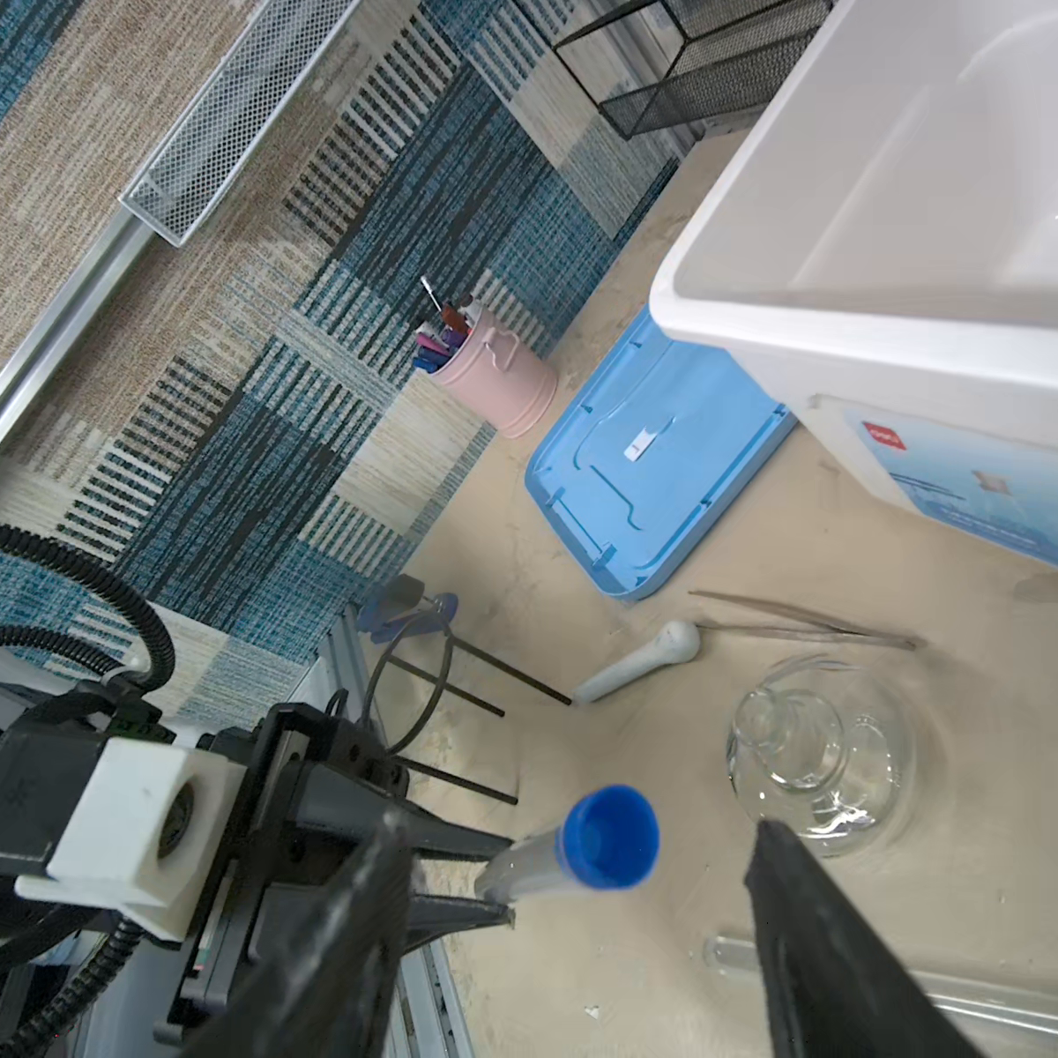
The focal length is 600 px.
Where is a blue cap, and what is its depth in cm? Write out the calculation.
Position in the image: (610, 831)
Edges: (556, 837), (659, 837)
Span in the image = 659 - 556 = 103 px
Actual span ≈ 1.9 cm
Distance from the camera = focal length · actual span / span in the image = 600 · 1.9 / 103 = 11.1 cm
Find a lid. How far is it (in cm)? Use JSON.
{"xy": [669, 431], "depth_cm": 48.7}
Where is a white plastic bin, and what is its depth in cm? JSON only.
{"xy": [1057, 244], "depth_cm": 32.4}
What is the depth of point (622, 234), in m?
0.797
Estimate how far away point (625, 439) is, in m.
0.524
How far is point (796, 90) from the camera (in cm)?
25.7
